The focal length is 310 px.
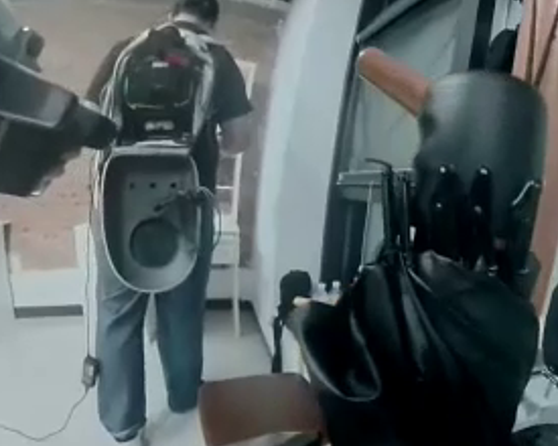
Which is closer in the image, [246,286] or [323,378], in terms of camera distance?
[323,378]

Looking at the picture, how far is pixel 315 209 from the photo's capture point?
1.760m

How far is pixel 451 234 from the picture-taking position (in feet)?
0.198

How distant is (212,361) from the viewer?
73.16 inches

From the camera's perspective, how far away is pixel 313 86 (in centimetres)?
167.2

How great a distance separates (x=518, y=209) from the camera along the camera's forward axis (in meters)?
0.054

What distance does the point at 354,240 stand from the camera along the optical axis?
1782mm

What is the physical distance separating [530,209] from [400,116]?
126.1 cm

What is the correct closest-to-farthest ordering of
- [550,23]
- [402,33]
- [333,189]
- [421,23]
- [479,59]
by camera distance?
[550,23]
[479,59]
[421,23]
[402,33]
[333,189]

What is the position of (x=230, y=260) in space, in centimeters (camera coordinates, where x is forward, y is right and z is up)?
(202.8, -30.5, -22.6)

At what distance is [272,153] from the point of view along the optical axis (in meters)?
2.065

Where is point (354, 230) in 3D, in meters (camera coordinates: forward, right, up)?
(1.777, 0.424, -0.035)

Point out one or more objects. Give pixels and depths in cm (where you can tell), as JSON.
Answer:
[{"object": "backpack", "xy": [161, 203]}, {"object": "folded black umbrella", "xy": [435, 372], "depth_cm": 5.5}]

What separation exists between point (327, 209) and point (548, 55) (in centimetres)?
169.1

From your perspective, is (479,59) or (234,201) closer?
(479,59)

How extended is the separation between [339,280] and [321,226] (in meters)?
0.339

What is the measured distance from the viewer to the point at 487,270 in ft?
0.184

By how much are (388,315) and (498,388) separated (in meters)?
0.031
